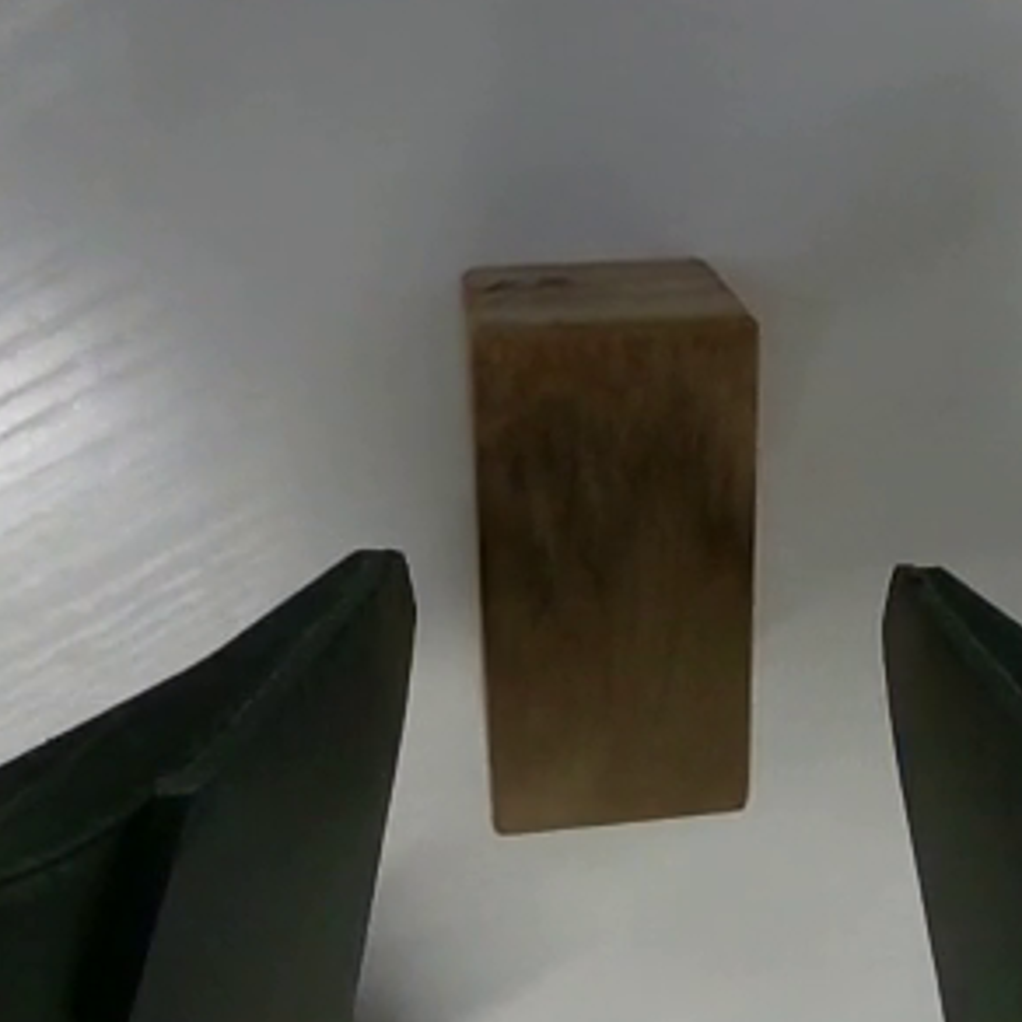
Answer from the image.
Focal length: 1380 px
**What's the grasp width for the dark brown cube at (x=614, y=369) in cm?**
2.9

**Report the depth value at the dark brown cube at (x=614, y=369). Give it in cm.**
14.0

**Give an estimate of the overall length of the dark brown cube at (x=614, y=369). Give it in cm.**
6.4

